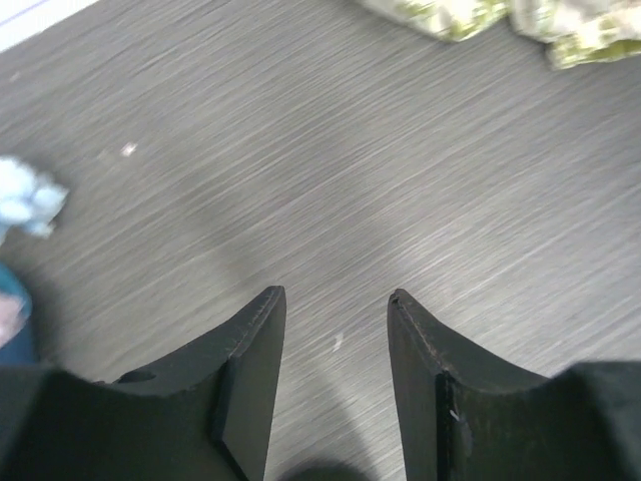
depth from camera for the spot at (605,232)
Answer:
Approximately 12.9 inches
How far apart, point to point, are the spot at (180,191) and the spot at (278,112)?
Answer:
Approximately 3.7 inches
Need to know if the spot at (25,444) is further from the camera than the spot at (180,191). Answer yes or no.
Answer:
No
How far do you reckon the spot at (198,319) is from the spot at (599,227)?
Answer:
Approximately 12.4 inches
